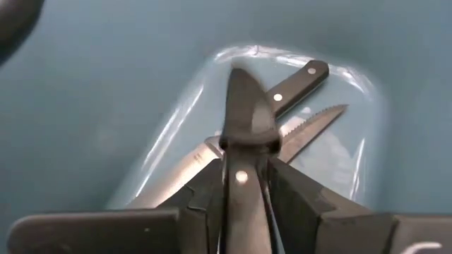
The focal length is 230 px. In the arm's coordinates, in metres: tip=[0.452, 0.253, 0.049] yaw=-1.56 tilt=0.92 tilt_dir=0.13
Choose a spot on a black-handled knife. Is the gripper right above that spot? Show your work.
Black-handled knife: at (244, 113)
Where the gripper would land: (248, 169)
Gap right in the picture ~ 0.000 m
Gap up in the picture ~ 0.027 m
Picture right, in the arm's axes = (cos(yaw), sin(yaw)) = (cos(-1.56), sin(-1.56)) = (0.011, -1.000)
Picture up, in the arm's axes = (-sin(yaw), cos(yaw)) = (1.000, 0.011)
Move = gap right * picture right + gap up * picture up = 0.000 * (0.011, -1.000) + 0.027 * (1.000, 0.011) = (0.027, 0.000) m
New position = tip + move = (0.452, 0.253) + (0.027, 0.000) = (0.479, 0.253) m
Distance to move = sqrt(0.027**2 + 0.000**2) = 0.027 m
Lined up (within 0.02 m)? 0.027 >= 0.02, so no
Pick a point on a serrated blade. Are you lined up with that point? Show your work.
Serrated blade: at (318, 120)
Where the gripper would land: (248, 169)
Gap right in the picture ~ 0.051 m
Gap up in the picture ~ 0.053 m
Picture right, in the arm's axes = (cos(yaw), sin(yaw)) = (cos(-1.56), sin(-1.56)) = (0.011, -1.000)
Picture up, in the arm's axes = (-sin(yaw), cos(yaw)) = (1.000, 0.011)
Move = gap right * picture right + gap up * picture up = 0.051 * (0.011, -1.000) + 0.053 * (1.000, 0.011) = (0.054, -0.050) m
New position = tip + move = (0.452, 0.253) + (0.054, -0.050) = (0.506, 0.203) m
Distance to move = sqrt(0.054**2 + (-0.050)**2) = 0.074 m
Lined up (within 0.02 m)? 0.074 >= 0.02, so no
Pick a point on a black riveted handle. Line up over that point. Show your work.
Black riveted handle: at (303, 78)
Where the gripper would land: (248, 169)
Gap right in the picture ~ 0.044 m
Gap up in the picture ~ 0.084 m
Picture right, in the arm's axes = (cos(yaw), sin(yaw)) = (cos(-1.56), sin(-1.56)) = (0.011, -1.000)
Picture up, in the arm's axes = (-sin(yaw), cos(yaw)) = (1.000, 0.011)
Move = gap right * picture right + gap up * picture up = 0.044 * (0.011, -1.000) + 0.084 * (1.000, 0.011) = (0.084, -0.043) m
New position = tip + move = (0.452, 0.253) + (0.084, -0.043) = (0.536, 0.210) m
Distance to move = sqrt(0.084**2 + (-0.043)**2) = 0.094 m
Lined up before moving (within 0.02 m)? 0.094 >= 0.02, so no
